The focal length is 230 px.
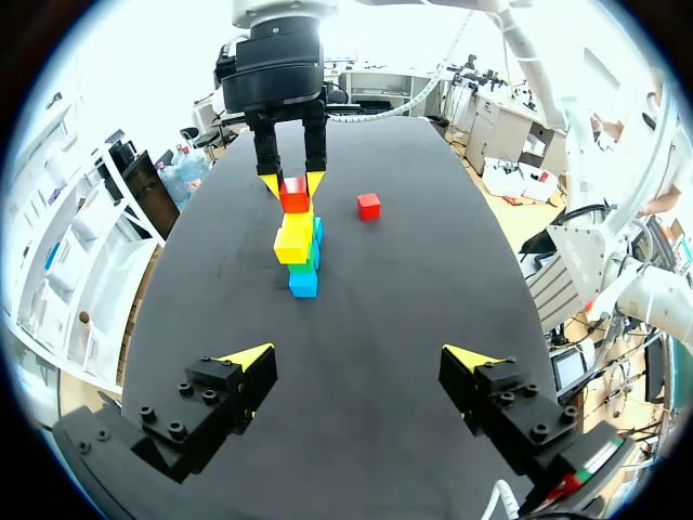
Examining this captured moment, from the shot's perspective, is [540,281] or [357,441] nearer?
[357,441]

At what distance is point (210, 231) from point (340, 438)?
407 mm

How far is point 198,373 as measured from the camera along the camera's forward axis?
6.1cm

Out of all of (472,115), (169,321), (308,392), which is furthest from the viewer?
(472,115)

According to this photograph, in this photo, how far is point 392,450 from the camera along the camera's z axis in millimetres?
186

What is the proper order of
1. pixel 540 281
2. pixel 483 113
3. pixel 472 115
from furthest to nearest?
1. pixel 472 115
2. pixel 483 113
3. pixel 540 281

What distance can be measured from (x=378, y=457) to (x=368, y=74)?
121.15 inches

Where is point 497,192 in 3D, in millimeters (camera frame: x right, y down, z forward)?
(1209, -631, 1622)

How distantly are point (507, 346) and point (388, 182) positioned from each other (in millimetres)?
368

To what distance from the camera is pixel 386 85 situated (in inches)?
83.73

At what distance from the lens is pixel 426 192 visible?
1.390ft

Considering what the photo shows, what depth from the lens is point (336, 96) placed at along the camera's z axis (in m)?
1.577

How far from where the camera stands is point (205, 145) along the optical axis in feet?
5.501

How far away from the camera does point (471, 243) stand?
349mm

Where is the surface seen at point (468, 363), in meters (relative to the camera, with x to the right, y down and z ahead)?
(0.046, 0.040, 0.080)

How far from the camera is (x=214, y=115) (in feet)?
6.586

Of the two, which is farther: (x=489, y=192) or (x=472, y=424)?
(x=489, y=192)

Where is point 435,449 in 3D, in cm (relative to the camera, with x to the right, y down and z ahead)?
(8.8, 20.5, 18.2)

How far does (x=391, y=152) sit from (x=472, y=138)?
184.8cm

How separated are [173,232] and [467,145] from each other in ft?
7.872

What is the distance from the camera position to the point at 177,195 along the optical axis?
59.81 inches

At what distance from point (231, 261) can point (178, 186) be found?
1.962 meters
